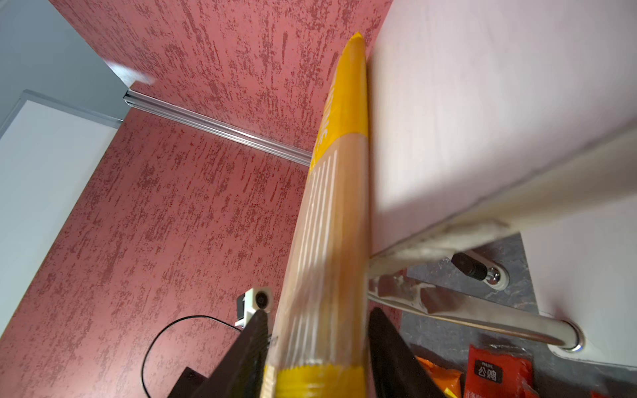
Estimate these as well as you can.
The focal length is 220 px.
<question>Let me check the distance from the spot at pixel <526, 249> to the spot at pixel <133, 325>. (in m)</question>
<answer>Just about 0.818 m.</answer>
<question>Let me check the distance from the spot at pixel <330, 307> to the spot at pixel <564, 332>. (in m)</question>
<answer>Just about 0.314 m.</answer>
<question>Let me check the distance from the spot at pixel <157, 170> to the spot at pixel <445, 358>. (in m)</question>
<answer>Just about 0.844 m.</answer>
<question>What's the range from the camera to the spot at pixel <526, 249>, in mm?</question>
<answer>About 300 mm.</answer>
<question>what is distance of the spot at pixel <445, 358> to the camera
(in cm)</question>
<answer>Looks like 45.1 cm.</answer>
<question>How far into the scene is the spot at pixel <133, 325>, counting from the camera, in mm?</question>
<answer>The depth is 561 mm.</answer>
